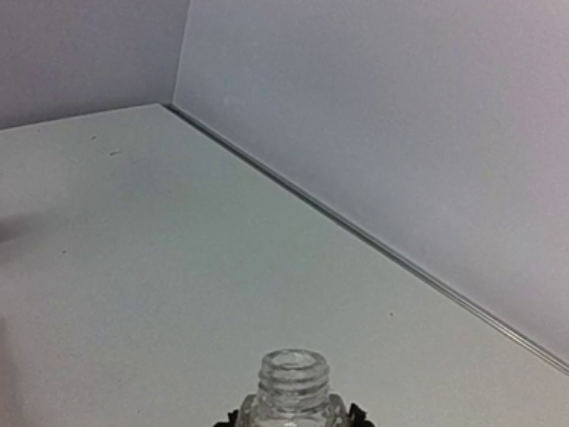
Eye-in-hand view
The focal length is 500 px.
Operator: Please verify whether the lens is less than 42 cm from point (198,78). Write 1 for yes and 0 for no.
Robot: 0
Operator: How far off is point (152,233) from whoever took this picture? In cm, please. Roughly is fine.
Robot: Approximately 63 cm
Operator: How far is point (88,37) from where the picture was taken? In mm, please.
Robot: Approximately 817 mm
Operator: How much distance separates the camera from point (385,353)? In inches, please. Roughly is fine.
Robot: Approximately 21 in
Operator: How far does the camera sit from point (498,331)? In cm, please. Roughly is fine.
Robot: Approximately 61 cm
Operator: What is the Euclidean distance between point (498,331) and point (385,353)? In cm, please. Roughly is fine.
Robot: Approximately 18 cm
